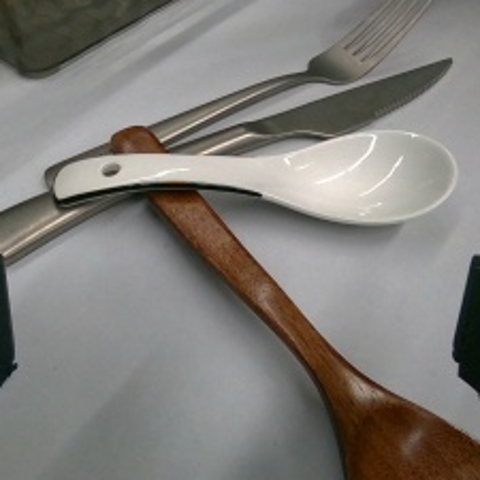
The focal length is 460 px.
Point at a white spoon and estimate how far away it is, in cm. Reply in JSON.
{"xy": [372, 178], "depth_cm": 16.2}
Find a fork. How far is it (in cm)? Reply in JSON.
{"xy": [363, 48], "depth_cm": 22.7}
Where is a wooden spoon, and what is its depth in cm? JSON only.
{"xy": [410, 457], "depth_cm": 10.5}
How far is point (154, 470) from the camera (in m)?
0.115
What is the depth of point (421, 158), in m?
0.160
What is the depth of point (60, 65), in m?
0.207
